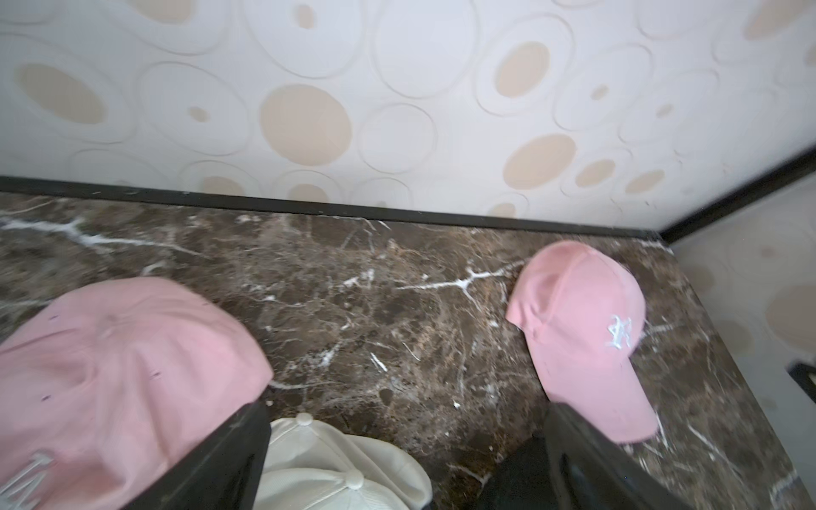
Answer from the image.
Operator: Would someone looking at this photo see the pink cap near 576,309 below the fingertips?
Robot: No
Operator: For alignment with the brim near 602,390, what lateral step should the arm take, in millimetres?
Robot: 248 millimeters to the right
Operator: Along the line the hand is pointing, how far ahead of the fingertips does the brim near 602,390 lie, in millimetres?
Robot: 185 millimeters
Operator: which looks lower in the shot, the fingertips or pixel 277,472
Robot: Pixel 277,472
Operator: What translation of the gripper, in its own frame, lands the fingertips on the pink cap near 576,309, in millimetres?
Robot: 219 millimeters to the right, 135 millimeters down, 232 millimeters forward
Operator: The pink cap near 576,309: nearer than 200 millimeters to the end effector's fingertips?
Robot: No
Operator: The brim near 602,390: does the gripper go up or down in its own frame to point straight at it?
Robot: Down
